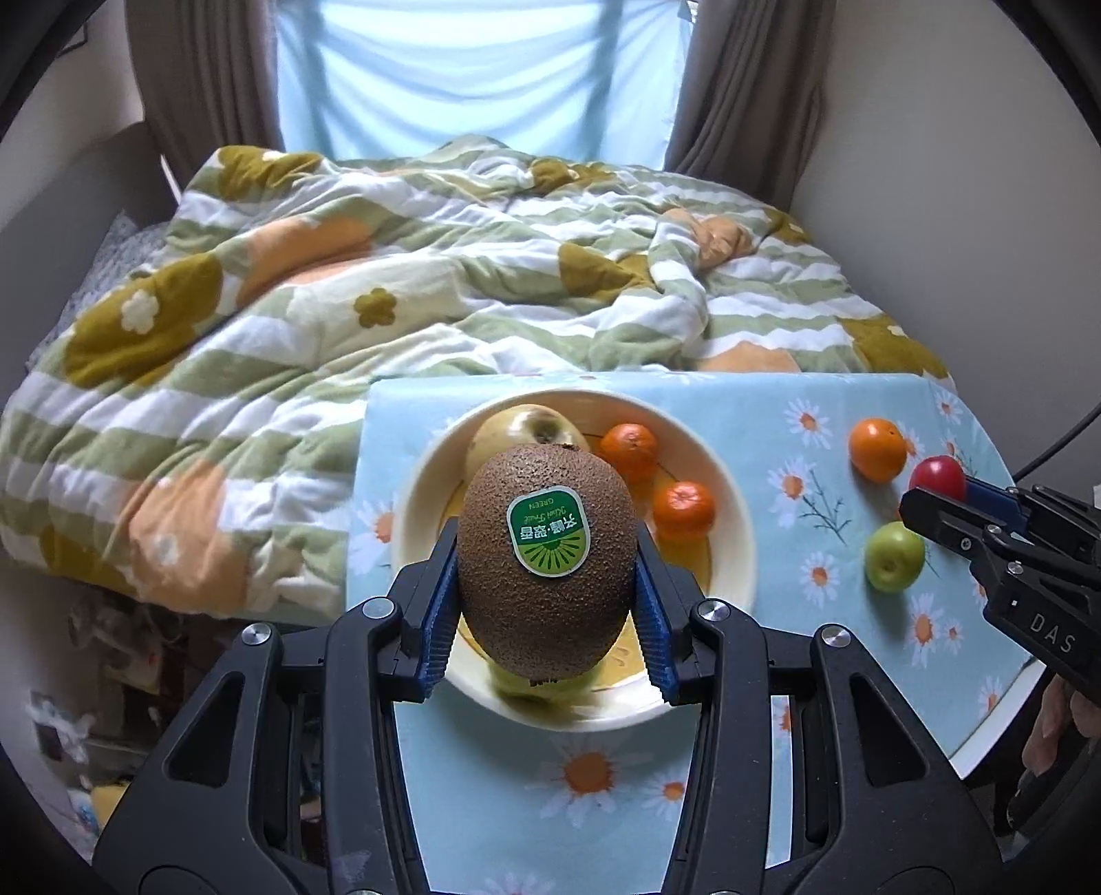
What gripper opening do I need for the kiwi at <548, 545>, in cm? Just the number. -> 4.2
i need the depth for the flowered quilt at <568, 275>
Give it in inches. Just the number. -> 25.8
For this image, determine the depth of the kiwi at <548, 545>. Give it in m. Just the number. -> 0.091
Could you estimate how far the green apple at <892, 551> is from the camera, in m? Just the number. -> 0.210
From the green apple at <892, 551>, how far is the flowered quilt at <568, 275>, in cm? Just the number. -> 58.8
